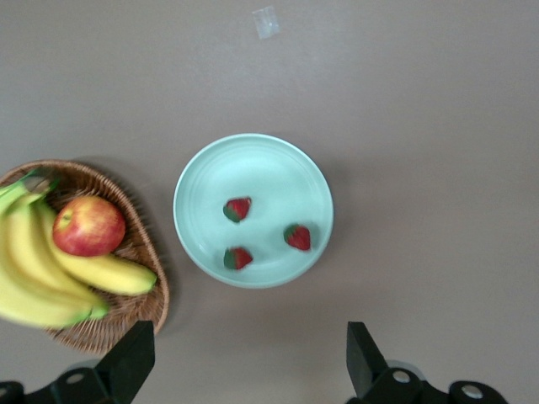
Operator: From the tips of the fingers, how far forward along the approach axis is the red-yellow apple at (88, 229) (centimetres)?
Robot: 20.2
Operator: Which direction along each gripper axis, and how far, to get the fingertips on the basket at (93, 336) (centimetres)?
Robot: 24.9 to the left / 15.3 down / 29.0 forward
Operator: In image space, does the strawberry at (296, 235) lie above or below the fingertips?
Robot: above
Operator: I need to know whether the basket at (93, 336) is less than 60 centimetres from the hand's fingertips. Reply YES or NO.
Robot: YES
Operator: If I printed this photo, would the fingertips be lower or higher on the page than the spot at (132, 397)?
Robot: higher
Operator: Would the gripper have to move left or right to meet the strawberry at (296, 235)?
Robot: right
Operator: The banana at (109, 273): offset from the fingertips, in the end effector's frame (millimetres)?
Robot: 195 to the left / 44 down / 242 forward
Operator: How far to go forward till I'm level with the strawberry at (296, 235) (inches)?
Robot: 9.4
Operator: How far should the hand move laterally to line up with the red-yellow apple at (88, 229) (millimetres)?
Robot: 196 to the left
